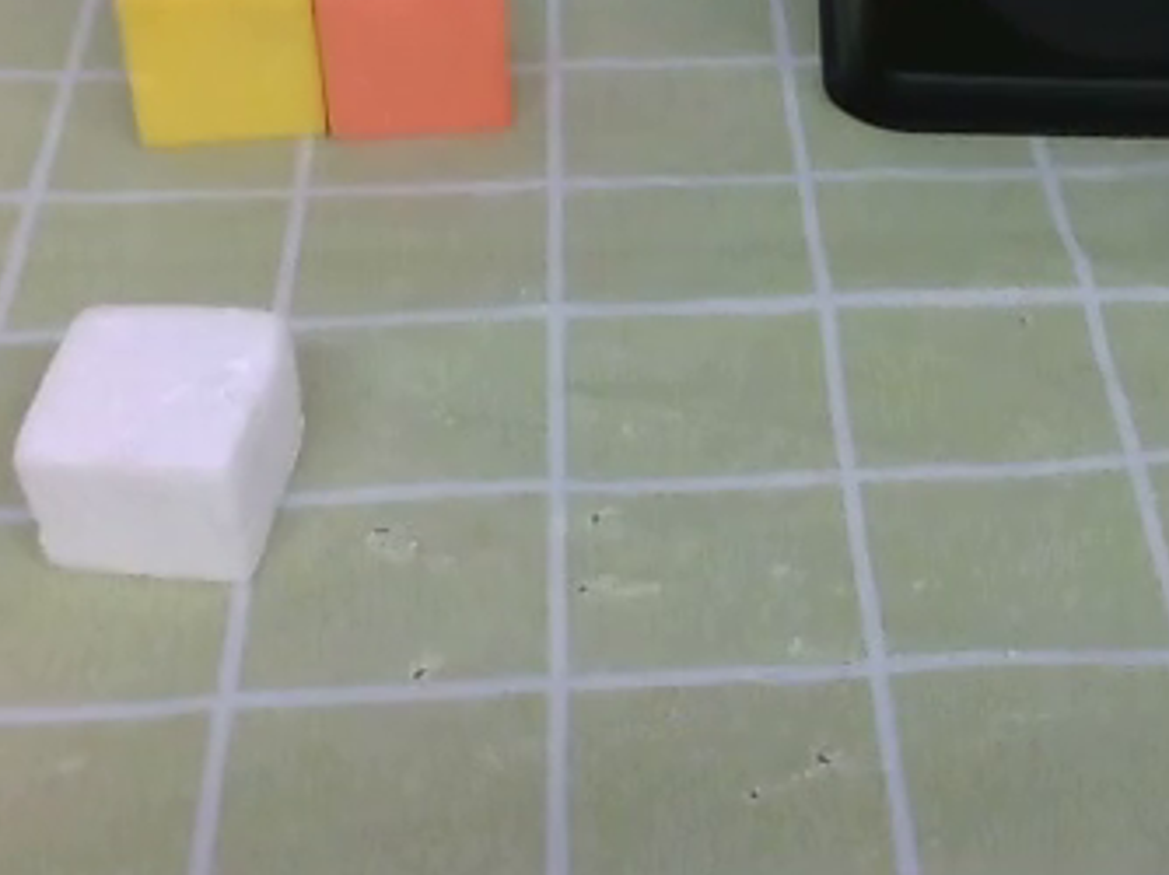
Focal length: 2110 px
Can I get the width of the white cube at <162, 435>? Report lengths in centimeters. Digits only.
4.5
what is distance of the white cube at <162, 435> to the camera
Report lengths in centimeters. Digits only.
33.4
